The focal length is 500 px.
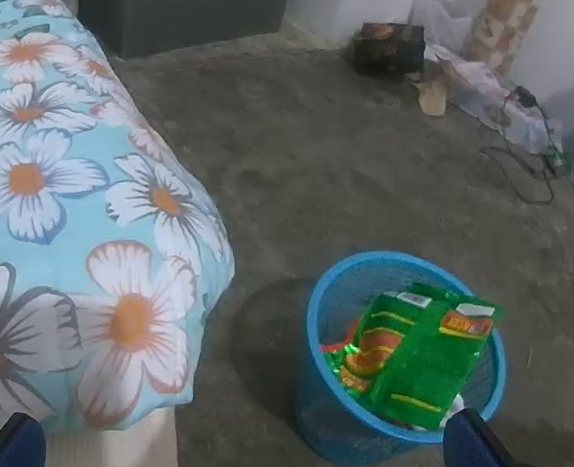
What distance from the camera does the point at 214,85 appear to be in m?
1.229

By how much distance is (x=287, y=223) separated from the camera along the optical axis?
36.62 inches

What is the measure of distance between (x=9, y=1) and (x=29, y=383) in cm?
30.8

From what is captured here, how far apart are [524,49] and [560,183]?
1.719 feet

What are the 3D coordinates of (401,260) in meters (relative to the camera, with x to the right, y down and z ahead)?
(0.149, 0.034, 0.638)

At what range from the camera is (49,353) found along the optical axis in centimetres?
14.0

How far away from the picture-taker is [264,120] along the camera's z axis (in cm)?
116.0

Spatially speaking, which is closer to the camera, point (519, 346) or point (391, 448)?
point (391, 448)

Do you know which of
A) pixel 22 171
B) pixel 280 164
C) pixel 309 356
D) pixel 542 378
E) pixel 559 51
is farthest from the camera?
pixel 559 51

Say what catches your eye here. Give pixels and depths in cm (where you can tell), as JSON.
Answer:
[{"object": "blue mesh trash basket", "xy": [334, 402]}, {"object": "green snack bag", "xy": [423, 358], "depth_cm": 53.2}]

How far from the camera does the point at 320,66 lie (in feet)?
4.717

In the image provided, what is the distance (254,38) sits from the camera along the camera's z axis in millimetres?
1492

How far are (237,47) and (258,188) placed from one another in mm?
644

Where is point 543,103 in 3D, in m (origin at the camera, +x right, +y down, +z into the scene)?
(0.901, -0.472, 1.540)

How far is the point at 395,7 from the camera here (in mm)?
1623

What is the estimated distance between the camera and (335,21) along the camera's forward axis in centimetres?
152.0

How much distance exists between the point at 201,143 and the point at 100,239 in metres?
0.912

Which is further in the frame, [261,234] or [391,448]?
[261,234]
